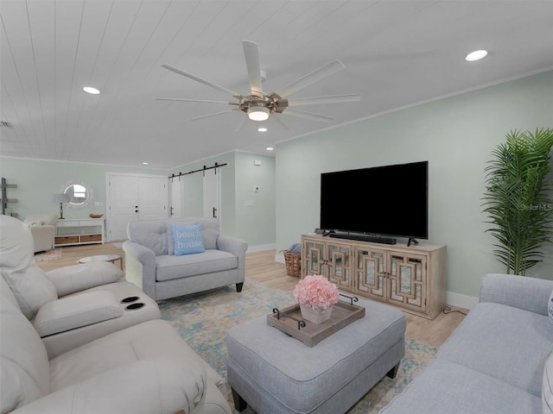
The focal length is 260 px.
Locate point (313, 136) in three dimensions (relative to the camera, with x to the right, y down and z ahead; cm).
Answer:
(62, -119, 447)

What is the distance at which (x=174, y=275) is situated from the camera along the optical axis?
9.58 ft

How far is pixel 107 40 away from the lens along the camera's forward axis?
1969 millimetres

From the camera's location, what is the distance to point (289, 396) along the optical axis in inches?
45.4

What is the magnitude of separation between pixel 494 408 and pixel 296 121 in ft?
11.8

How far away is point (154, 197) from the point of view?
8906 millimetres

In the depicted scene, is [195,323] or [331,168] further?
[331,168]

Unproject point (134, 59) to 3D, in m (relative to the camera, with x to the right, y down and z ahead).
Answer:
(-1.20, -1.25, 2.22)

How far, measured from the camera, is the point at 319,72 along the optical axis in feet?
5.81

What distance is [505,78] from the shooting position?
8.45 ft

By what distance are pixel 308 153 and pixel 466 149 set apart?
7.44 feet

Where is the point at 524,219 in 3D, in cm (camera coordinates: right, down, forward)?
(215, 11, 229)

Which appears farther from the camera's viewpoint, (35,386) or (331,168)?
(331,168)

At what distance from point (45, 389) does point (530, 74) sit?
12.9ft

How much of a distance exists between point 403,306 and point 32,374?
3.03 meters

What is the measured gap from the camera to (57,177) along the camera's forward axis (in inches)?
291

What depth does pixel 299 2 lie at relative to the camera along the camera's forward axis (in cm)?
161

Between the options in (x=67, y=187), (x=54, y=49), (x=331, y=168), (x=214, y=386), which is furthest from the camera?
(x=67, y=187)

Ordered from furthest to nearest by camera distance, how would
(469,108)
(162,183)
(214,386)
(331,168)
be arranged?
(162,183), (331,168), (469,108), (214,386)

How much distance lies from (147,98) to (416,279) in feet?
11.8

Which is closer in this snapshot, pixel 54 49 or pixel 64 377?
pixel 64 377

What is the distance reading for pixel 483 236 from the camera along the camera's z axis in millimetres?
2752

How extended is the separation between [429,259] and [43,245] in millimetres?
7726
